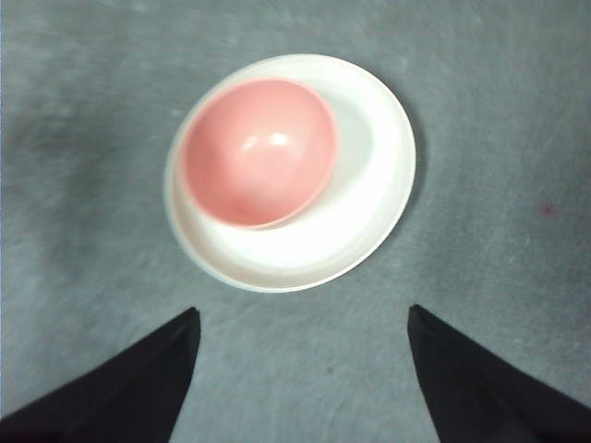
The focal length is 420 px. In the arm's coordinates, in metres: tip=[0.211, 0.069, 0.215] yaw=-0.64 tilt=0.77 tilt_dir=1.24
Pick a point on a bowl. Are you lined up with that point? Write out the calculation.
Bowl: at (259, 152)
Where the gripper would land if it went straight down: (378, 352)
Error right in the picture ≈ -0.095 m
Error up in the picture ≈ 0.171 m
Picture right, in the arm's axes = (cos(yaw), sin(yaw)) = (cos(-0.64), sin(-0.64)) = (0.802, -0.597)
Picture up, in the arm's axes = (-sin(yaw), cos(yaw)) = (0.597, 0.802)
Move = error right × picture right + error up × picture up = -0.095 × (0.802, -0.597) + 0.171 × (0.597, 0.802) = (0.026, 0.194) m
Goal = tip + move = (0.211, 0.069) + (0.026, 0.194) = (0.237, 0.263) m
Distance to move = √(0.026² + 0.194²) = 0.196 m
Lined up (within 0.02 m)? 0.196 ≥ 0.02, so no
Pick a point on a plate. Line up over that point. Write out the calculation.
Plate: at (369, 194)
Where the gripper would land if it went straight down: (378, 352)
Error right in the picture ≈ 0.001 m
Error up in the picture ≈ 0.122 m
Picture right, in the arm's axes = (cos(yaw), sin(yaw)) = (cos(-0.64), sin(-0.64)) = (0.802, -0.597)
Picture up, in the arm's axes = (-sin(yaw), cos(yaw)) = (0.597, 0.802)
Move = error right × picture right + error up × picture up = 0.001 × (0.802, -0.597) + 0.122 × (0.597, 0.802) = (0.074, 0.097) m
Goal = tip + move = (0.211, 0.069) + (0.074, 0.097) = (0.285, 0.166) m
Distance to move = √(0.074² + 0.097²) = 0.122 m
Lined up before moving (within 0.02 m)? 0.122 ≥ 0.02, so no
